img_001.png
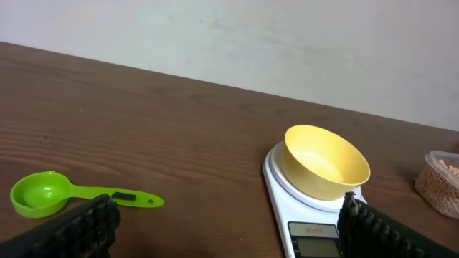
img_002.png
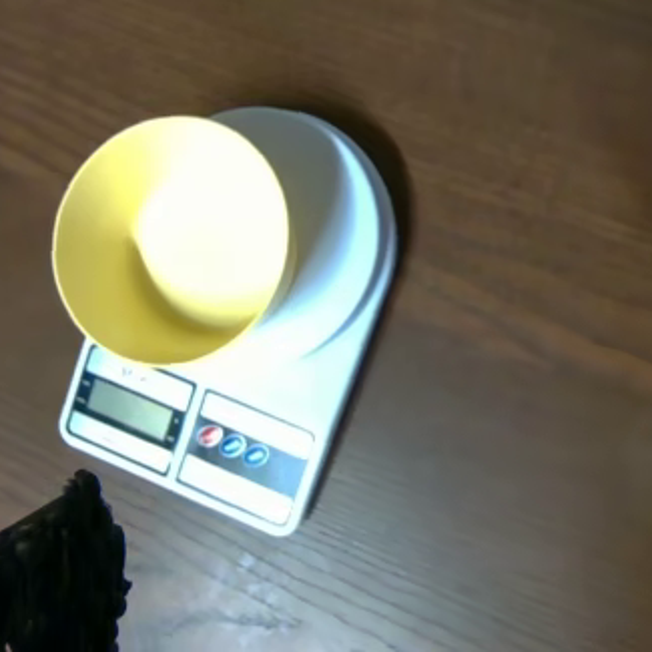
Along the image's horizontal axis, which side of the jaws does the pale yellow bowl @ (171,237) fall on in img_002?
left
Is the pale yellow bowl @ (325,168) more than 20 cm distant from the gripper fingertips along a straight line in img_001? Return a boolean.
true
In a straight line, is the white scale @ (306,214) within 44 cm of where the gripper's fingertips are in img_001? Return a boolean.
true
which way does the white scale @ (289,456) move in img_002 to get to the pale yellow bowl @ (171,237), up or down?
up
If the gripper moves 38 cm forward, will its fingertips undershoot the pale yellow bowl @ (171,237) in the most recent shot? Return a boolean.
false
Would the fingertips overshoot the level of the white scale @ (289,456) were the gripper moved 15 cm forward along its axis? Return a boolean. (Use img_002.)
false
